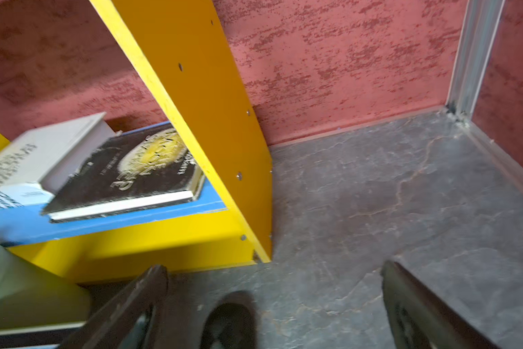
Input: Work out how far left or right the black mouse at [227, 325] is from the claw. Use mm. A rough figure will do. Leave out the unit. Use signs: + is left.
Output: 50
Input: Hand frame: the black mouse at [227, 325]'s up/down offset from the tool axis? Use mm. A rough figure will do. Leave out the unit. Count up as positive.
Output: -197
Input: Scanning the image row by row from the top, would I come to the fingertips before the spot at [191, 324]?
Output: yes
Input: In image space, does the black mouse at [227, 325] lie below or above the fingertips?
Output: below
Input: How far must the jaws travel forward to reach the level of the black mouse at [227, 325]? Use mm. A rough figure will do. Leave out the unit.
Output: 84
